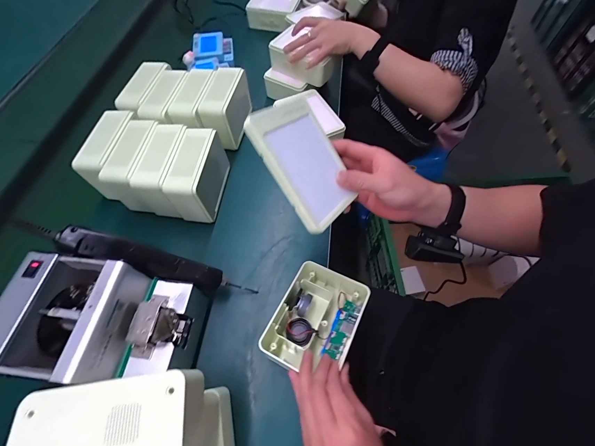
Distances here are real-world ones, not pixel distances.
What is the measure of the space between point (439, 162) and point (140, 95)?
0.888 meters

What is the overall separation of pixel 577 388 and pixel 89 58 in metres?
1.245

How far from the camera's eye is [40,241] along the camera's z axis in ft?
1.047

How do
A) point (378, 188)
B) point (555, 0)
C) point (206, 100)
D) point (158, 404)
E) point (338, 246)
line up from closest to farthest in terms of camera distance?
point (158, 404), point (378, 188), point (206, 100), point (338, 246), point (555, 0)

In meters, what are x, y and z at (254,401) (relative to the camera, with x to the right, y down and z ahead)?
(-0.059, 0.242, 0.373)

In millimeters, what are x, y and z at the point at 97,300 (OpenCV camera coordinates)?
(-214, 83, 295)

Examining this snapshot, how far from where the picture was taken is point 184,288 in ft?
1.201

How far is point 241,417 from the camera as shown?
364 millimetres

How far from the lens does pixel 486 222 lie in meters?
0.373

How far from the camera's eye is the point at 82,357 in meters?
0.272

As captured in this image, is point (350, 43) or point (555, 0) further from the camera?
point (555, 0)

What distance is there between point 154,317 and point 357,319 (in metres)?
0.258

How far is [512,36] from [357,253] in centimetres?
175.5

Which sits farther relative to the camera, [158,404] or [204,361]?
[204,361]

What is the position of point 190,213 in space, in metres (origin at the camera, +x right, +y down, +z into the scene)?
(-0.184, -0.016, 0.475)

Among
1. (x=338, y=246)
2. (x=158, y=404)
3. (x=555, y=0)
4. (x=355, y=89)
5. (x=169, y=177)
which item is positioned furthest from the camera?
(x=555, y=0)

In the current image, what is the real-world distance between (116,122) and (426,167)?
36.09 inches

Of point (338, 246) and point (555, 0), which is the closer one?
point (338, 246)

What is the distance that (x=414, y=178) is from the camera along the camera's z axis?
33.6cm

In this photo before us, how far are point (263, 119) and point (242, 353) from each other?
32.2 cm

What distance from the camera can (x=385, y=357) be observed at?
50.3 cm

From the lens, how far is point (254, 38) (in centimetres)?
86.2

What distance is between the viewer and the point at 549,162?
1.431 meters
